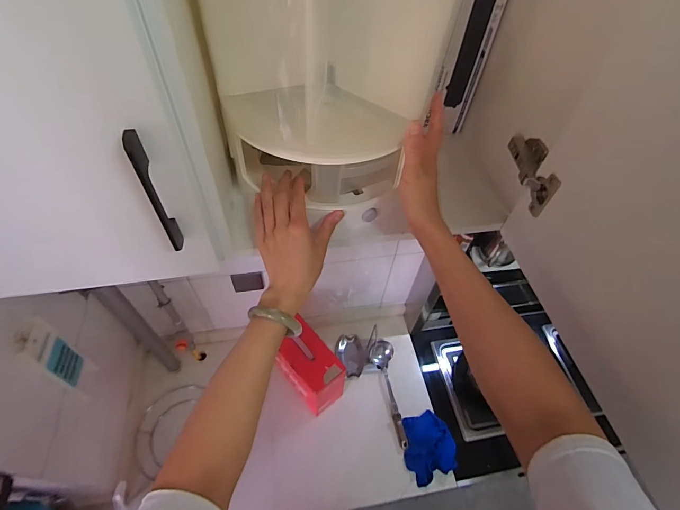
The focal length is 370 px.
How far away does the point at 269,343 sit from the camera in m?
0.414

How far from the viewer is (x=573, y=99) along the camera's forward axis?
0.509 metres

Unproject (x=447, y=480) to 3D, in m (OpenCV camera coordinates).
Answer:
(0.324, 0.678, 1.104)

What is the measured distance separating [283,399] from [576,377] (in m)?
0.953

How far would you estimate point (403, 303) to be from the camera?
4.544ft

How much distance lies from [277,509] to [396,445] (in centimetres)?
39.8

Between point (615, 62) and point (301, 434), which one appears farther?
point (301, 434)

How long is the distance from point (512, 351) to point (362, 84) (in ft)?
1.155

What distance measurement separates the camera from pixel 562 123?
529 millimetres

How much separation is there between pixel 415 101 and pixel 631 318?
1.119ft

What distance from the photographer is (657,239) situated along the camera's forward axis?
42.2 centimetres

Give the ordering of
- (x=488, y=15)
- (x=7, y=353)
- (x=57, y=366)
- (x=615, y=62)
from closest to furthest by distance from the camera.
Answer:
(x=615, y=62), (x=488, y=15), (x=7, y=353), (x=57, y=366)

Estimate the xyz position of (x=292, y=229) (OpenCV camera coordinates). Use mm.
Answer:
(-59, -31, 449)

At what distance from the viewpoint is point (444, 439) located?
1.157 metres

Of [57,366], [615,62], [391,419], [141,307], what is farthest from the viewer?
[391,419]

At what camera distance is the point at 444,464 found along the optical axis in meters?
1.128

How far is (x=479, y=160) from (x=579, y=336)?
1.106 ft

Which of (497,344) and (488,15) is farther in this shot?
(488,15)

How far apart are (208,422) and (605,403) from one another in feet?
1.417

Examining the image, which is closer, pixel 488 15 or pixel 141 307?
pixel 488 15

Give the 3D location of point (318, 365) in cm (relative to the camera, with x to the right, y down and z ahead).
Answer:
(-6.1, 30.8, 102.4)

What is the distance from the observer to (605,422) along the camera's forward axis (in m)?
0.414

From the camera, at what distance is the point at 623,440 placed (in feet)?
1.293
